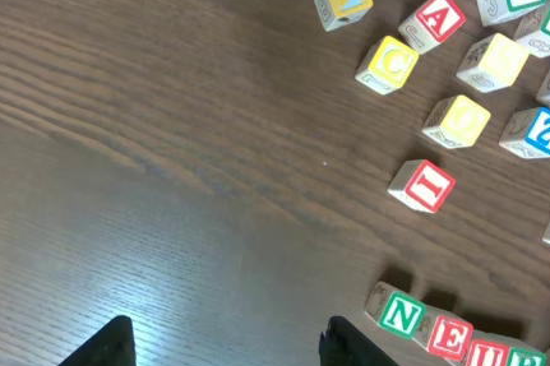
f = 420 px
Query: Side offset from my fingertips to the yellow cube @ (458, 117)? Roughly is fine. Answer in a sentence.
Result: For the fingers to line up with the yellow cube @ (458, 117), the hand should shift 7 in to the right.
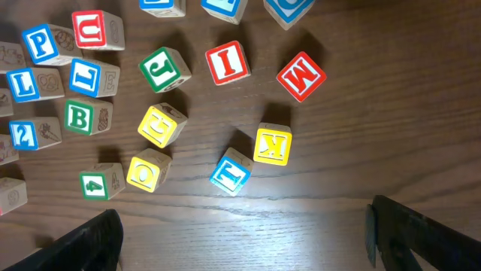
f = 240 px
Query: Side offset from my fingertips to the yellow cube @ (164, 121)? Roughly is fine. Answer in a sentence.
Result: For the fingers to line up with the yellow cube @ (164, 121), the hand should shift 3 in to the left.
